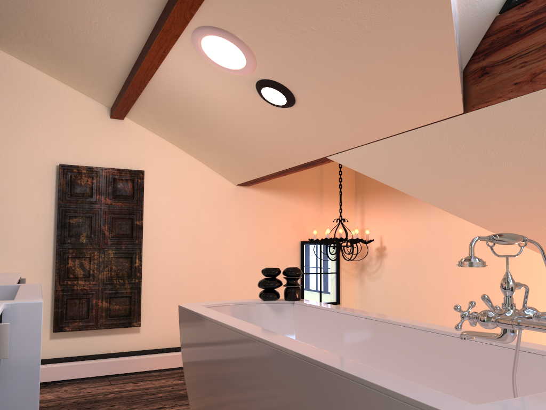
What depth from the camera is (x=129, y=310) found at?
382 centimetres

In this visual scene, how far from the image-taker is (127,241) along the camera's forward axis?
12.6ft

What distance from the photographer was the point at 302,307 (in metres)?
2.81

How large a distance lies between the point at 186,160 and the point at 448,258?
7.71 feet

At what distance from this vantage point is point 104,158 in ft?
12.6

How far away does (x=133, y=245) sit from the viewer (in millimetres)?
3847

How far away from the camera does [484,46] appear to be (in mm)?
1968

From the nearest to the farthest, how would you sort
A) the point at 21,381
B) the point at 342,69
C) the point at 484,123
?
1. the point at 21,381
2. the point at 484,123
3. the point at 342,69

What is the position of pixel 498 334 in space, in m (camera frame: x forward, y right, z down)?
(1.24, 0.59, 0.29)

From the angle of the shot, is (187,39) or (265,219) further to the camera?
(265,219)

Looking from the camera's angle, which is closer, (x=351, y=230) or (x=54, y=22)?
(x=54, y=22)

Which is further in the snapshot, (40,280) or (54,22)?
(40,280)

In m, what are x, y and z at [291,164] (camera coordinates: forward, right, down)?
(3.34, 0.13, -0.42)

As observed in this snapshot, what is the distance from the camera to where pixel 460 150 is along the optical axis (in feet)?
7.10

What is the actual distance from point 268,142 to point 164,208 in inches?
50.7

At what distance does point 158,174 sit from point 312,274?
1.76 metres

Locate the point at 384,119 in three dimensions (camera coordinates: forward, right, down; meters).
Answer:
(2.34, 0.55, -0.52)

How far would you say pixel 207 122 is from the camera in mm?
3359

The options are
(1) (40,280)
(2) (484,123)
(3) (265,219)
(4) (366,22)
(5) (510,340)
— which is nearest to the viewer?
(5) (510,340)

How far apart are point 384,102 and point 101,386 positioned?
2692 mm

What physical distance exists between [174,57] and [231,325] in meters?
1.60

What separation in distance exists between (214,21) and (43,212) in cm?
220

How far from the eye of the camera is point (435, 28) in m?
1.71
